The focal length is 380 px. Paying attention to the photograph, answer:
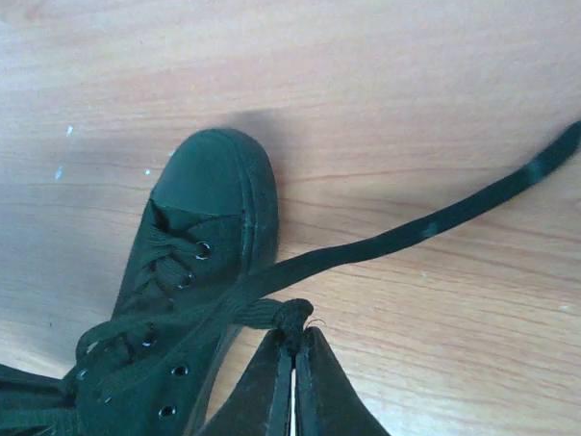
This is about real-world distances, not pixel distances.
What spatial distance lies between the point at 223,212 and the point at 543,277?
6.06 inches

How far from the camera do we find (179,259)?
0.649 ft

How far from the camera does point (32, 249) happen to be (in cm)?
31.1

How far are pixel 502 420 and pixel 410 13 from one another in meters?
0.215

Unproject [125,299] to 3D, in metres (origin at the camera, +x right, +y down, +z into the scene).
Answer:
(-0.088, 0.044, 0.201)

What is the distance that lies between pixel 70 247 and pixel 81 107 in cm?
12.3

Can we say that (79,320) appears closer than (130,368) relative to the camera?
No

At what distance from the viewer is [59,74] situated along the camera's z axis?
344 millimetres

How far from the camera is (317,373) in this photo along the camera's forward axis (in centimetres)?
6.7

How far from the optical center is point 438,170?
0.638 ft

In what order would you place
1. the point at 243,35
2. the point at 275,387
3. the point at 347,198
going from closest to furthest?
1. the point at 275,387
2. the point at 347,198
3. the point at 243,35

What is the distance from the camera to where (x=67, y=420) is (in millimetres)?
183

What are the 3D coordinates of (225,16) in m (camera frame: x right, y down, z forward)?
(-0.048, -0.149, 0.275)

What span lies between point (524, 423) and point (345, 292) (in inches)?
3.73

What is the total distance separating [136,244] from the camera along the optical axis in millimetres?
211

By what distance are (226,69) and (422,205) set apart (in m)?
0.166

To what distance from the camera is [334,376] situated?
6.6 centimetres

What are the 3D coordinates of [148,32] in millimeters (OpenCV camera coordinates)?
(-117, -153, 306)

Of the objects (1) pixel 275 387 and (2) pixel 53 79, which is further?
(2) pixel 53 79

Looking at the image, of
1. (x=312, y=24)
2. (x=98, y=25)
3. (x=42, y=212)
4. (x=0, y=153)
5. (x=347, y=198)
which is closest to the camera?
(x=347, y=198)

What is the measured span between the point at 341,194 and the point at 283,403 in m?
0.157

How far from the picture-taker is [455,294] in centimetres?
18.1

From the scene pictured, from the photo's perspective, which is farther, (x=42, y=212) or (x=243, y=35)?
(x=42, y=212)
